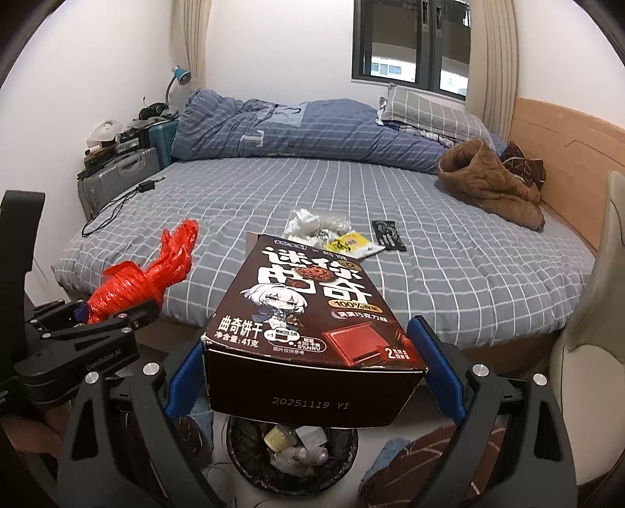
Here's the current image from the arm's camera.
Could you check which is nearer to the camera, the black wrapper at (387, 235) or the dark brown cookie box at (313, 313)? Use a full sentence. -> Checking the black wrapper at (387, 235) against the dark brown cookie box at (313, 313), the one with less depth is the dark brown cookie box.
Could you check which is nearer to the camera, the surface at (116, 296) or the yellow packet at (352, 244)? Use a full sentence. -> Checking the surface at (116, 296) against the yellow packet at (352, 244), the one with less depth is the surface at (116, 296).
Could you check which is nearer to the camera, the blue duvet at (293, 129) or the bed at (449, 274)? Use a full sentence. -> Checking the blue duvet at (293, 129) against the bed at (449, 274), the one with less depth is the bed.
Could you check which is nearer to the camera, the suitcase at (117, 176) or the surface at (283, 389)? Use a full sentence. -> Checking the suitcase at (117, 176) against the surface at (283, 389), the one with less depth is the surface at (283, 389).
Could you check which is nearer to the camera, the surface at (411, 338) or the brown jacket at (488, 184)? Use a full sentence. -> Checking the surface at (411, 338) against the brown jacket at (488, 184), the one with less depth is the surface at (411, 338).
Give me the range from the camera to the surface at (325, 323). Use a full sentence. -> The camera sees the surface at (325, 323) at a depth of 105mm.
